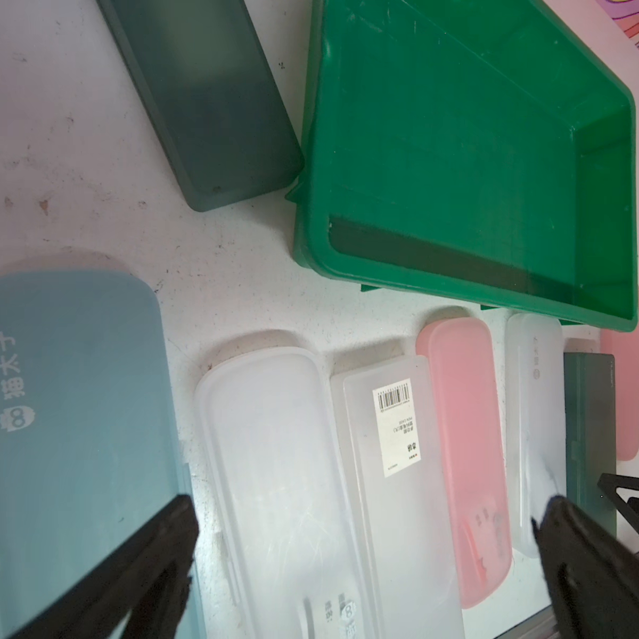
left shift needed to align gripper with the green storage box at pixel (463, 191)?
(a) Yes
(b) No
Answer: b
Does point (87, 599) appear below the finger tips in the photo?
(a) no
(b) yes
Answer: b
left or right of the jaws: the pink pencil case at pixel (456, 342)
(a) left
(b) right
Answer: b
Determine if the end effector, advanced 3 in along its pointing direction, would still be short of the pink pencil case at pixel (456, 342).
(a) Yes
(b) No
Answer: a
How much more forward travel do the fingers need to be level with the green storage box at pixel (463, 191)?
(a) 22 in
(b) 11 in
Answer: b
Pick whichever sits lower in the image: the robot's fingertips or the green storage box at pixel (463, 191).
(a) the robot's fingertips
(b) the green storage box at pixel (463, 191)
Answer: a
